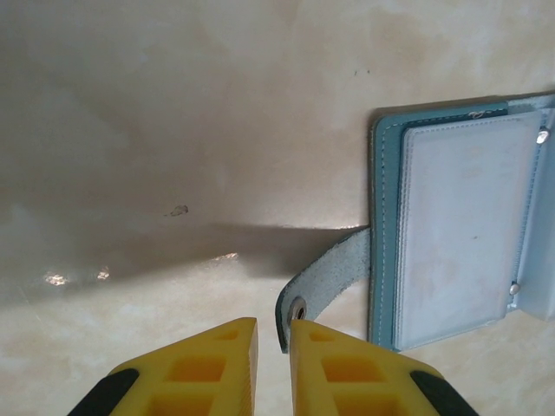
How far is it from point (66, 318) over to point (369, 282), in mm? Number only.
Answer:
110
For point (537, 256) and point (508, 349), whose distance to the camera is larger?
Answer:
point (508, 349)
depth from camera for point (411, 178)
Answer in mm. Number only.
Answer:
122
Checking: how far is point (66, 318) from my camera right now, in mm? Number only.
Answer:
109
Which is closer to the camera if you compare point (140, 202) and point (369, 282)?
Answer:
point (140, 202)
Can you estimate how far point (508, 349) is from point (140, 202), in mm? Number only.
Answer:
203
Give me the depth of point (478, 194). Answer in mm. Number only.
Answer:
132
